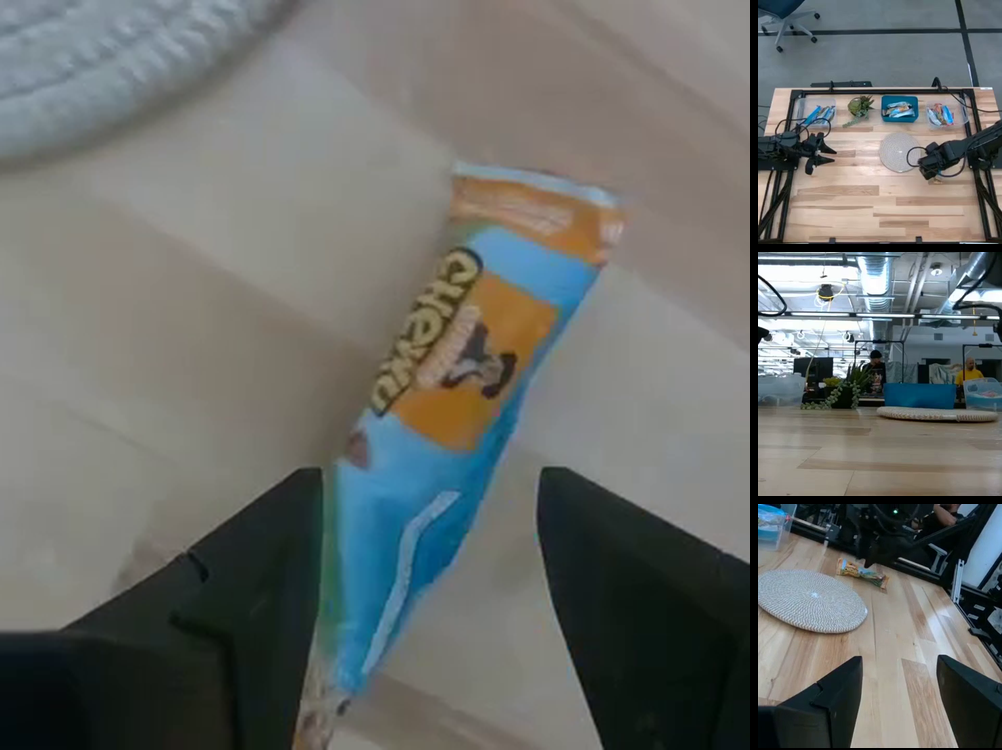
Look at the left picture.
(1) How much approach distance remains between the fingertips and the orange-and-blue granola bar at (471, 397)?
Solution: Approx. 1.6 centimetres.
